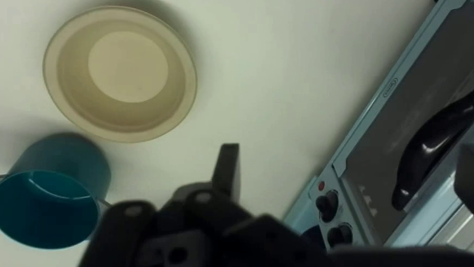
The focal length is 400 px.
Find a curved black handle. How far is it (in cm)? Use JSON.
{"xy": [434, 142], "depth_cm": 32.7}
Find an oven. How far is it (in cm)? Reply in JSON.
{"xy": [379, 94], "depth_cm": 47.4}
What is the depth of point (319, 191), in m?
0.523
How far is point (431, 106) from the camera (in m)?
0.509
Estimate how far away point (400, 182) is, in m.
0.348
